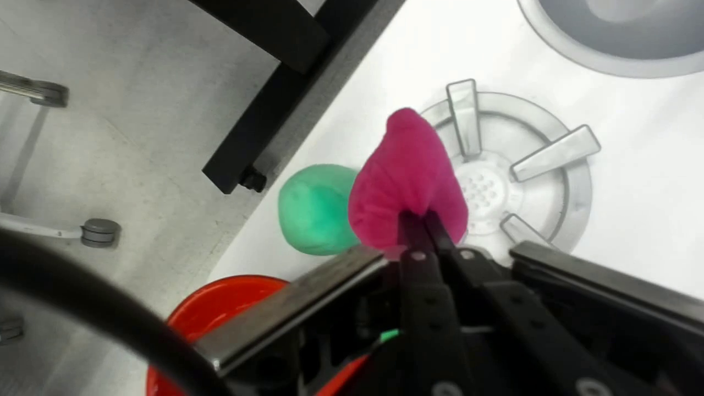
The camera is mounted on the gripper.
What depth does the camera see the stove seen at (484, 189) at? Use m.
Somewhere near 0.263 meters.
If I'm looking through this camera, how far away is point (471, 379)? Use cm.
It's roughly 7.2 centimeters from the lens.
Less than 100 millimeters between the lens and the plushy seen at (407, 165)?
no
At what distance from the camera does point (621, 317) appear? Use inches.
Point (621, 317) sits about 4.0 inches away.
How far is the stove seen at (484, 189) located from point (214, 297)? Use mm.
Roughly 183 millimeters.
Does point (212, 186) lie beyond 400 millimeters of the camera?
yes
